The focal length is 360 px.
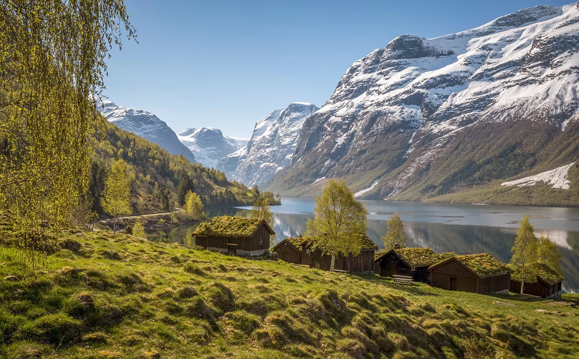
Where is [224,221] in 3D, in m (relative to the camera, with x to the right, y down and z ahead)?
(-10.63, 6.87, 59.16)

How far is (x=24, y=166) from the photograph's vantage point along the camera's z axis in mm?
10617

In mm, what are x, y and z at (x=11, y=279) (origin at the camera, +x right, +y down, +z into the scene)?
(-11094, 3979, 14406)

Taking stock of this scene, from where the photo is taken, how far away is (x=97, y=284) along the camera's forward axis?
55.2 ft

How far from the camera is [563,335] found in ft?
93.7

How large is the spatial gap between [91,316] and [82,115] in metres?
8.25

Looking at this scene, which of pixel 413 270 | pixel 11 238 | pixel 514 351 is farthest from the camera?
pixel 413 270

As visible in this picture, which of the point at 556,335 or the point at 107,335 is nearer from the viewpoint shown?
the point at 107,335

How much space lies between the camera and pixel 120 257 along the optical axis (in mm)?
24516

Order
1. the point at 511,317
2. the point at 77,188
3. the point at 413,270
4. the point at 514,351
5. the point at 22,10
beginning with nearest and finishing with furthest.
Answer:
1. the point at 22,10
2. the point at 77,188
3. the point at 514,351
4. the point at 511,317
5. the point at 413,270

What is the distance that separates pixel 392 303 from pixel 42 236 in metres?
23.1

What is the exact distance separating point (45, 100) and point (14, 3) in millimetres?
2645

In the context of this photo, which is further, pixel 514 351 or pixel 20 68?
pixel 514 351

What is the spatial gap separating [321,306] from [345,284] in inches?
565

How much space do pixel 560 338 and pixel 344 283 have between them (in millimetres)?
17605

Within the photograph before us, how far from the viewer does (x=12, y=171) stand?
1053 centimetres

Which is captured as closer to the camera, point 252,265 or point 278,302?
point 278,302

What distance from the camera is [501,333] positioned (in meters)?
26.1

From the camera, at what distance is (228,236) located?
55.8m

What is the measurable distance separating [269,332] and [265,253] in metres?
40.7

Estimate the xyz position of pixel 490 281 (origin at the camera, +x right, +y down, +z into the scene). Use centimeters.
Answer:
(2952, 1496, 5300)

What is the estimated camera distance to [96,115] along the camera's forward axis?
12.0m

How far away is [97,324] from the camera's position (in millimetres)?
14406
